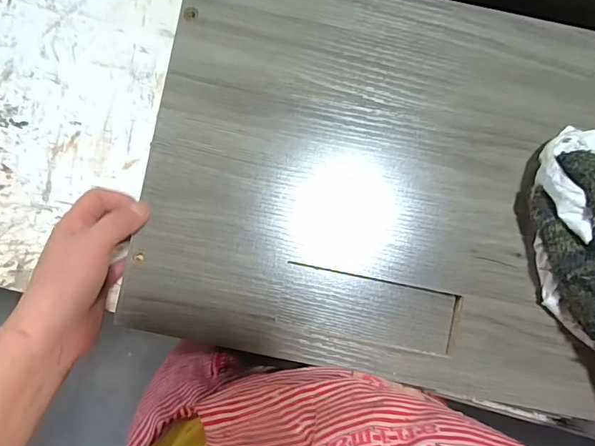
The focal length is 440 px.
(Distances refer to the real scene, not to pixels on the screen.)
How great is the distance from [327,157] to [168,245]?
0.140 metres

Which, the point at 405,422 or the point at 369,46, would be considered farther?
the point at 369,46

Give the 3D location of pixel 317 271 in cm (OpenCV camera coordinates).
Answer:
(1.5, 3.9, 34.2)

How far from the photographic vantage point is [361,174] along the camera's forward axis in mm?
347

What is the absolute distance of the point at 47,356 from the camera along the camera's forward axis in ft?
0.864

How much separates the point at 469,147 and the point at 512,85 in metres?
0.061

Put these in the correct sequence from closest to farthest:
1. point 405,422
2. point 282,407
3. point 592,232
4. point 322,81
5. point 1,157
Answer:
1. point 405,422
2. point 282,407
3. point 592,232
4. point 322,81
5. point 1,157

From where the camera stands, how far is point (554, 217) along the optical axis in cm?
31.7

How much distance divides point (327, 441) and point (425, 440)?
0.044 metres

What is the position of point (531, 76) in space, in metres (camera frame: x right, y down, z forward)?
(0.183, -0.114, 0.360)

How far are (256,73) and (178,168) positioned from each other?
0.094m

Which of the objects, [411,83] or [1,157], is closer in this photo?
[411,83]

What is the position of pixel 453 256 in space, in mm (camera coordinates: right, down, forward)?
(121, 27, 347)

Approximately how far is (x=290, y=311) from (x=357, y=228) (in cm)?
8.4

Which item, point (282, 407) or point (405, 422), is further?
point (282, 407)

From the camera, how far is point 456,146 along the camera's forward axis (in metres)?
0.350

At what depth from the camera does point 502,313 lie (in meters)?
0.343

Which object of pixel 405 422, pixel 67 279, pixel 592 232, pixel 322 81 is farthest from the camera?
pixel 322 81

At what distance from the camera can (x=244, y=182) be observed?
33.6 centimetres

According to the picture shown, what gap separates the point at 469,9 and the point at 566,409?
1.061 feet

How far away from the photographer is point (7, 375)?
0.810 feet

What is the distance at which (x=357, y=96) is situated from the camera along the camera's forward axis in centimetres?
34.7

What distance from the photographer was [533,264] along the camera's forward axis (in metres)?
0.344
